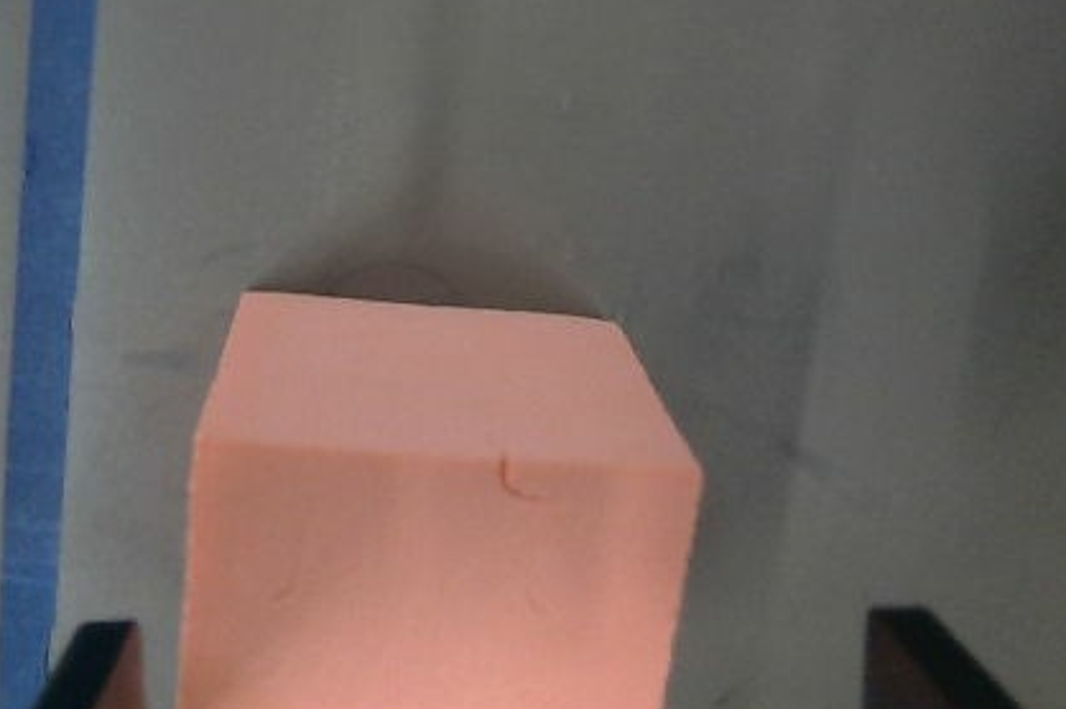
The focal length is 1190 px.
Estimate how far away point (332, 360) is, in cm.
16.6
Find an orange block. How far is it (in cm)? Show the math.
Pixel: (445, 498)
Edges: (190, 555), (678, 594)
Apparent span = √((678 - 190)² + (594 - 555)²) = 490 px
Real span ≈ 5.9 cm
Distance = focal length × real span / apparent span = 1190 × 5.9 / 490 = 14.3 cm
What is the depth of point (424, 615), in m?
0.144
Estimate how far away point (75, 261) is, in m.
0.193
